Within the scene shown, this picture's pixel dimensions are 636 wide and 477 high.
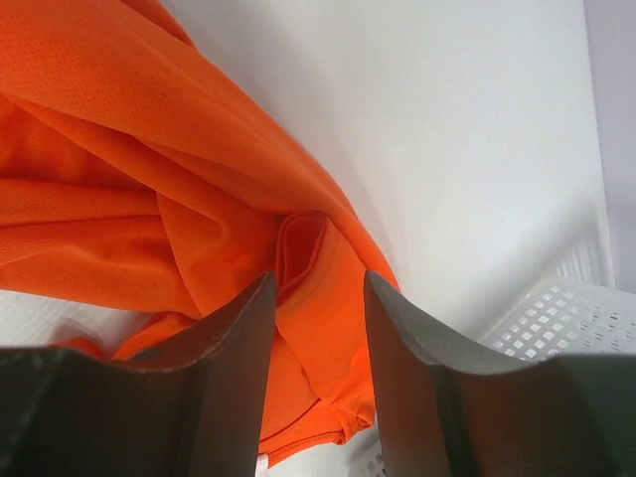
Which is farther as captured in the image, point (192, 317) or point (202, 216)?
point (192, 317)

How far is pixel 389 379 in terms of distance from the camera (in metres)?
0.10

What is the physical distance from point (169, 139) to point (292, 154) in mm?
58

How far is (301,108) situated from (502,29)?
138 millimetres

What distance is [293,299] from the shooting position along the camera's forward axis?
176 millimetres

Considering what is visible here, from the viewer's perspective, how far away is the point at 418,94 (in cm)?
22.3

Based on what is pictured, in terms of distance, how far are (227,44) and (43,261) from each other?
0.12 metres

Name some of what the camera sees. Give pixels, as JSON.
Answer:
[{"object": "orange cloth", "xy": [149, 149]}]

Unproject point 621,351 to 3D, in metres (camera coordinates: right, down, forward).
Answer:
(0.219, 0.078, 0.278)

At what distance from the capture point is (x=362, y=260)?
0.20 meters

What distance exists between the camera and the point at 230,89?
15.6 centimetres

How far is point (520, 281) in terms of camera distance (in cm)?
35.9

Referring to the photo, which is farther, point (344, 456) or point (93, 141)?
point (344, 456)

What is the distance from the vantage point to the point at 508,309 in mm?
366

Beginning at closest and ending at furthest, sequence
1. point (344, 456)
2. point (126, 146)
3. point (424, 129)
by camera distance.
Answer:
point (126, 146)
point (424, 129)
point (344, 456)

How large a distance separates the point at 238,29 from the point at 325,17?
1.68 inches

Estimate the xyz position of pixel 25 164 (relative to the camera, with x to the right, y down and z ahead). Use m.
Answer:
(-0.117, -0.031, 0.152)

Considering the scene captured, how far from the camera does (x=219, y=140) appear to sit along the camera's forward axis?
13.8 centimetres
